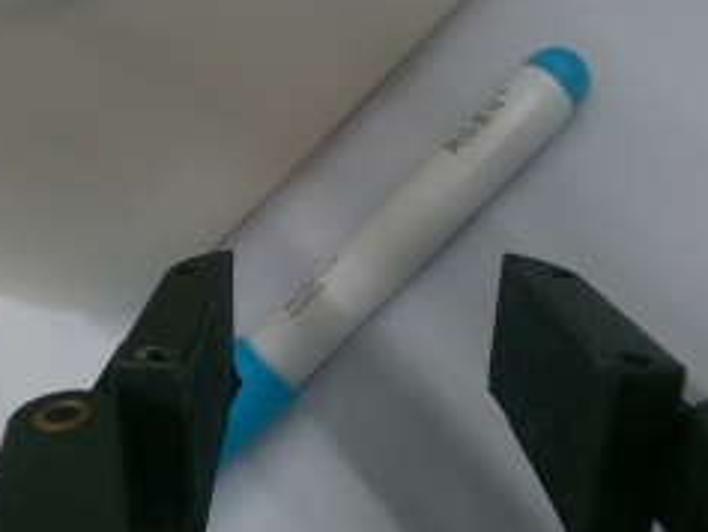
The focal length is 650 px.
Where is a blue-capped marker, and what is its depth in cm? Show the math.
Pixel: (527, 112)
Endpoints: (364, 223), (413, 271)
Span in pixels = √((413 - 364)² + (271 - 223)²) = 69 px
Physical span ≈ 1.4 cm
Distance from the camera = focal length × physical span / span in pixels = 650 × 1.4 / 69 = 13.2 cm
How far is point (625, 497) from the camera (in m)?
0.07
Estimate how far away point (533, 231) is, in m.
0.14
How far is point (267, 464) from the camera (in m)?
0.13
